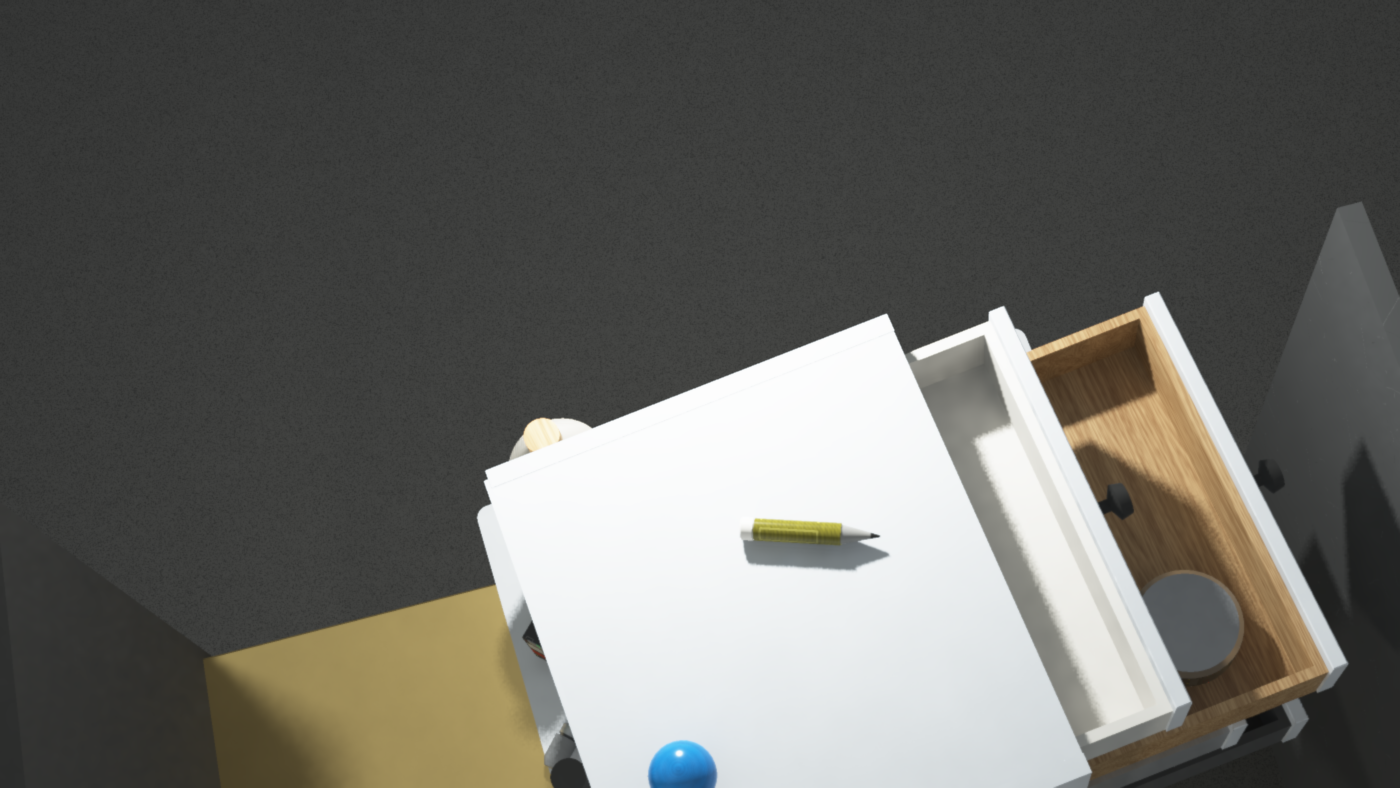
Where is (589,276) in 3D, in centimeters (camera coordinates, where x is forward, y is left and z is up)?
(279.3, 14.8, 15.7)

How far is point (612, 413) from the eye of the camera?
8.915 feet

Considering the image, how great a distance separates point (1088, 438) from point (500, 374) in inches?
48.10

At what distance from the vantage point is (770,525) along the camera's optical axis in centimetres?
147.8

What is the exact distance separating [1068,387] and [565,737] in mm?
578

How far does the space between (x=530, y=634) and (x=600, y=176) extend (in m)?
1.068

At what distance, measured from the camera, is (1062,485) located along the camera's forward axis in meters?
1.511

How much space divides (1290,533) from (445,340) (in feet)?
3.865

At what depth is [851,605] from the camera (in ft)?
4.812

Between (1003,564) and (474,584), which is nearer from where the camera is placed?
(1003,564)

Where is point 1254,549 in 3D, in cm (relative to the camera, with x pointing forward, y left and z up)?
(157.5, -41.9, -11.8)

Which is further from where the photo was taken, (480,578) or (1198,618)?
(480,578)

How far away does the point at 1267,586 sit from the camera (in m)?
1.580

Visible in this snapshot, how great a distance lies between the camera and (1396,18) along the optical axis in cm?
278.9

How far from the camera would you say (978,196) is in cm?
276.7

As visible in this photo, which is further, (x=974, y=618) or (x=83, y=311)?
(x=83, y=311)

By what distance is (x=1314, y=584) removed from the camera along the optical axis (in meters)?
2.054
